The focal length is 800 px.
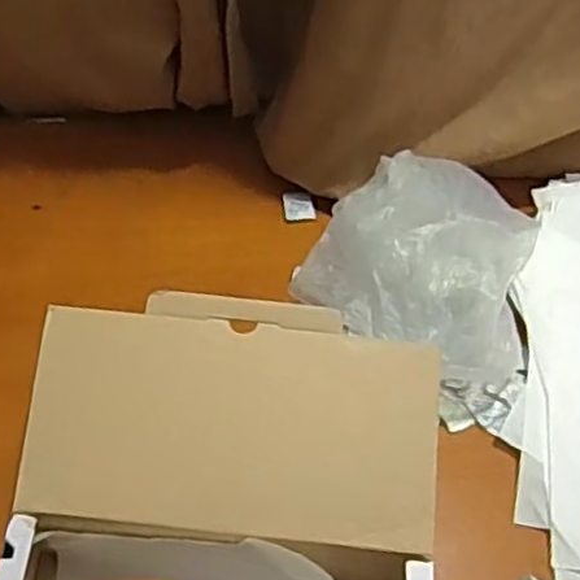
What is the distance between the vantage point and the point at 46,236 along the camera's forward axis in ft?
2.52

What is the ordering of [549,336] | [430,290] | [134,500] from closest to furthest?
[134,500]
[430,290]
[549,336]

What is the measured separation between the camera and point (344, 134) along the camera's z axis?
0.73 meters

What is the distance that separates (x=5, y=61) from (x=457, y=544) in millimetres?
602

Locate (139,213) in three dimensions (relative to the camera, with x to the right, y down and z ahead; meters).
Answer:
(-0.149, -0.075, 0.795)

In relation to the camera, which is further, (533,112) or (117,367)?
(533,112)

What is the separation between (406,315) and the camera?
0.62m

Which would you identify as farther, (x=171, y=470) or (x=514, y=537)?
(x=514, y=537)

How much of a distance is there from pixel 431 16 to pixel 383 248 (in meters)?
0.17

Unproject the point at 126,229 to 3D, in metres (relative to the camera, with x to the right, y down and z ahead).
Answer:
(-0.160, -0.059, 0.784)

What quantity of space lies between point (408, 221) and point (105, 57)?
0.34 metres

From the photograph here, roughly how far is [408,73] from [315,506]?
360 mm

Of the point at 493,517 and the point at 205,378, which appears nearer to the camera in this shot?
the point at 205,378

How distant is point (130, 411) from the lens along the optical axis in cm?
54.6

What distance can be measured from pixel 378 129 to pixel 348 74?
6.9 centimetres

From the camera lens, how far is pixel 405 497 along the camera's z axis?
53.2 centimetres

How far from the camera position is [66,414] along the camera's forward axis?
21.09 inches

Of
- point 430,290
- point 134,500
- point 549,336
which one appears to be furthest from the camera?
point 549,336

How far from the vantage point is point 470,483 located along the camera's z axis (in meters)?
0.66

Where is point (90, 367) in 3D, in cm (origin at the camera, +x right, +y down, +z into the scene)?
(-13.9, 5.4, 54.6)

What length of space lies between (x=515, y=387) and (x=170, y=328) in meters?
0.31

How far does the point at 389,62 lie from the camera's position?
66.8 centimetres

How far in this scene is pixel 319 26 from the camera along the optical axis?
2.157 ft
